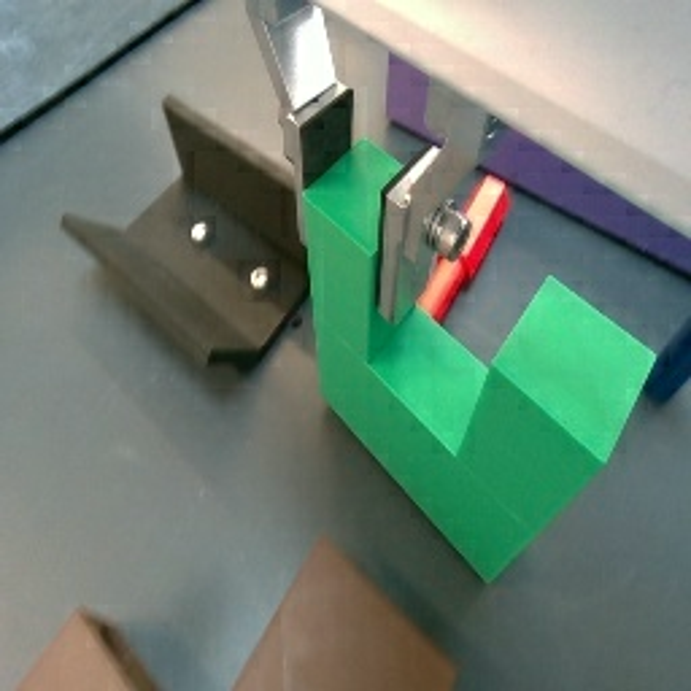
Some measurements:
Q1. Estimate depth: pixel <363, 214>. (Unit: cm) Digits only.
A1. 13.3

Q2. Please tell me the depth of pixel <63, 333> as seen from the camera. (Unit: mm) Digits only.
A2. 246

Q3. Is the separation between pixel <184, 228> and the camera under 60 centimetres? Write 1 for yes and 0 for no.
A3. 1

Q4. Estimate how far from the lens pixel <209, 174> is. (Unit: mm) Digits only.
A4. 266

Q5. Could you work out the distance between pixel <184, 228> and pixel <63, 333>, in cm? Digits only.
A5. 8.5

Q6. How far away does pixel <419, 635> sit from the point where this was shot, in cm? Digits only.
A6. 14.6

